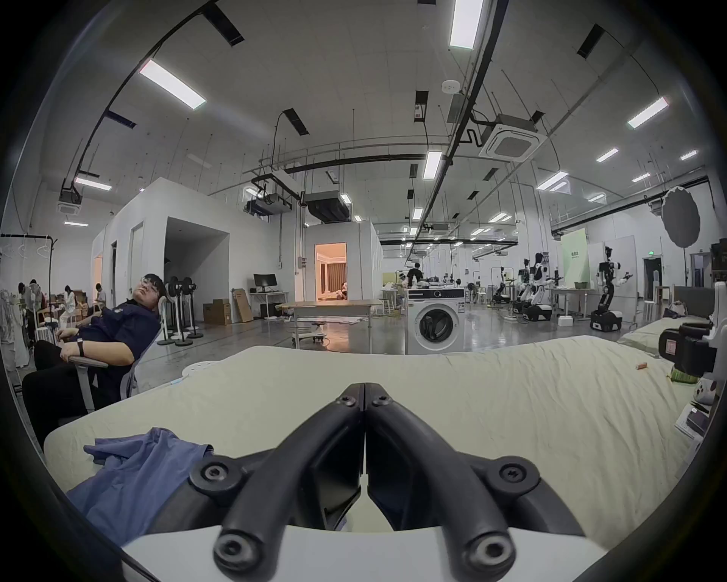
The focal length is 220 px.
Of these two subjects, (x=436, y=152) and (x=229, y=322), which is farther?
(x=229, y=322)

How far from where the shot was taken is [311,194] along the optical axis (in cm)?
557.3

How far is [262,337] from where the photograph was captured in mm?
3550

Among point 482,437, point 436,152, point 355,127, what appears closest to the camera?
point 482,437

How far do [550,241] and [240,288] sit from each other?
9482 millimetres

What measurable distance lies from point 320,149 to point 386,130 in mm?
2048

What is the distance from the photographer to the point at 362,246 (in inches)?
273.53

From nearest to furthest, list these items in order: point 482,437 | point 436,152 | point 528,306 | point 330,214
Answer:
point 482,437 → point 436,152 → point 528,306 → point 330,214

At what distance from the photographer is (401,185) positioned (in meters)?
8.235

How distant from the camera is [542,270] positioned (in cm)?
364.6

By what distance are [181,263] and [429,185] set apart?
31.206 feet

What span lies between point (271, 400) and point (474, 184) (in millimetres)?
9877

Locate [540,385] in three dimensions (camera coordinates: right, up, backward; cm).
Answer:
(54.1, -28.8, -46.7)

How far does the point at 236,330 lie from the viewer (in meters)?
3.979

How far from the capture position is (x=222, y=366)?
0.708 m

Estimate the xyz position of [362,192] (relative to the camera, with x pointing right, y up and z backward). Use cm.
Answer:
(-6.4, 436.0, -882.2)

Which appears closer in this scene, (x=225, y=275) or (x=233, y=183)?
(x=225, y=275)

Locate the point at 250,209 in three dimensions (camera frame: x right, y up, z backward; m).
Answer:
(-3.409, 2.464, -5.551)

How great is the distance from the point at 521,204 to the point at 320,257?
7320 mm

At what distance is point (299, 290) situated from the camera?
681.6cm

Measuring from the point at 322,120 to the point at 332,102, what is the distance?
27.46 inches

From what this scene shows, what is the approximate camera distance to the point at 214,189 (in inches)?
267.41

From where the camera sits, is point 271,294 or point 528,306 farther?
point 271,294
